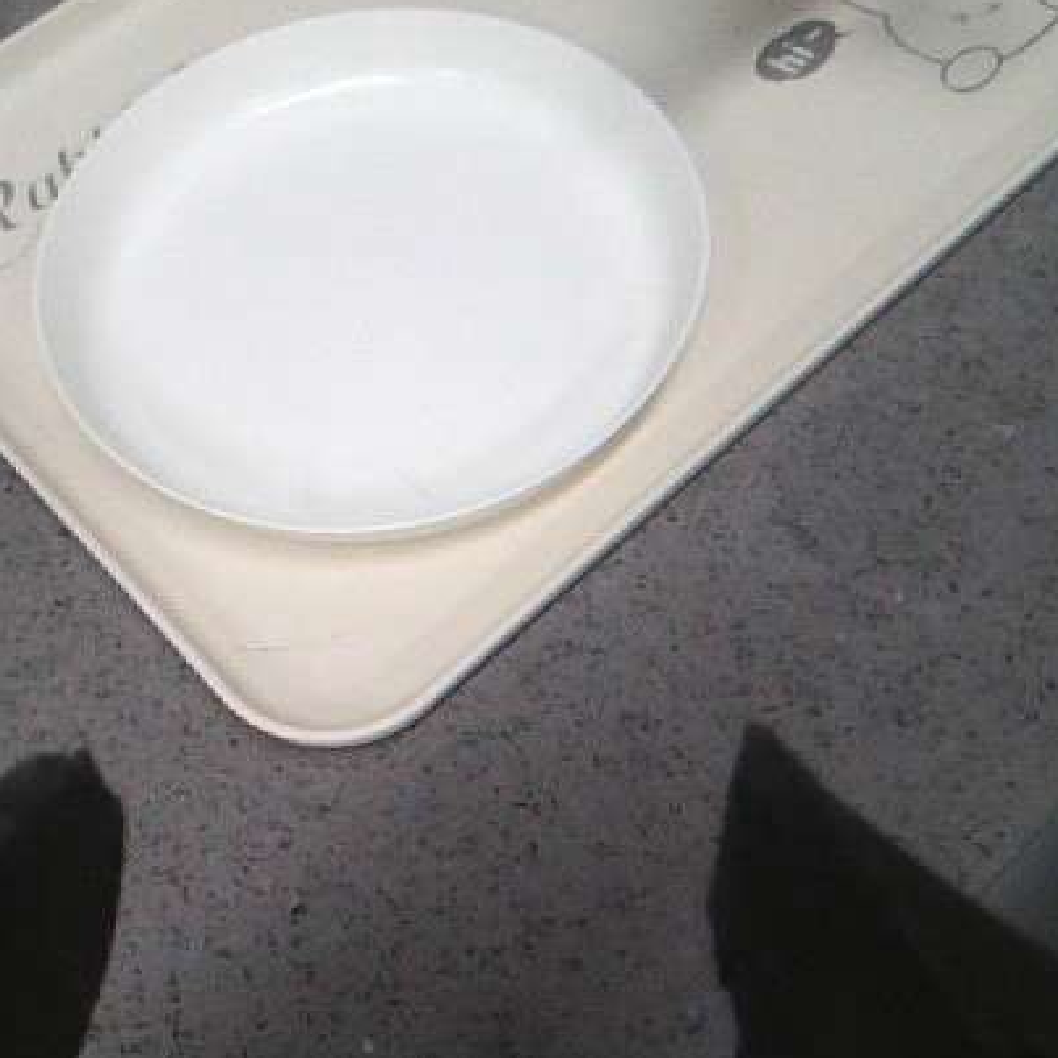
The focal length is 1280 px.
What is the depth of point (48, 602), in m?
0.332
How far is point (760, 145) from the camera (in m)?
0.379
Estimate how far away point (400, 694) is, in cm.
30.7
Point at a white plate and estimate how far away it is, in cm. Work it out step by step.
Position in the image: (371, 271)
Opposite edges: (38, 274), (704, 274)
Apparent span = 704 - 38 = 666 px
Actual span ≈ 18.3 cm
Depth = focal length · actual span / apparent span = 1280 · 18.3 / 666 = 35.2 cm
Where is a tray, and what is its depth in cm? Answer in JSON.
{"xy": [854, 122], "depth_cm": 37.9}
